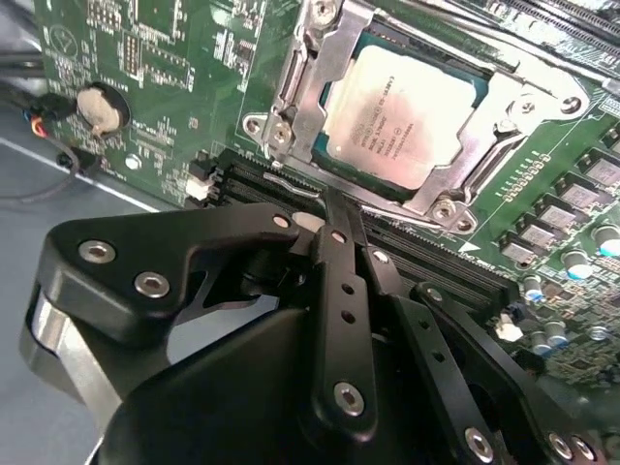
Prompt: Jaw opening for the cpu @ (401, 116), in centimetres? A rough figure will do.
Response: Around 5 centimetres

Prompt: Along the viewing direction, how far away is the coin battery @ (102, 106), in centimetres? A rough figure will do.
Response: Around 16 centimetres

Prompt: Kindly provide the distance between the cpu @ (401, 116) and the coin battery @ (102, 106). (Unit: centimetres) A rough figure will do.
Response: Around 13 centimetres

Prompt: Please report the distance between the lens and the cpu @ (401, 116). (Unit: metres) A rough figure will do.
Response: Around 0.13 metres

